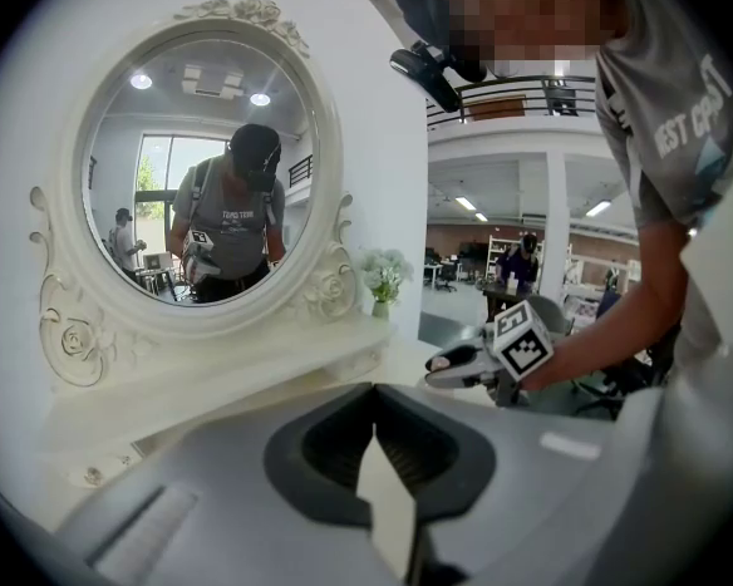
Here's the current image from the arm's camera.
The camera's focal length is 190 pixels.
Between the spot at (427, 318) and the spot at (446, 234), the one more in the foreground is the spot at (427, 318).
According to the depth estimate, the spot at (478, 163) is 2.42 meters from the camera.
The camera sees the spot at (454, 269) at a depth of 5.22 meters.
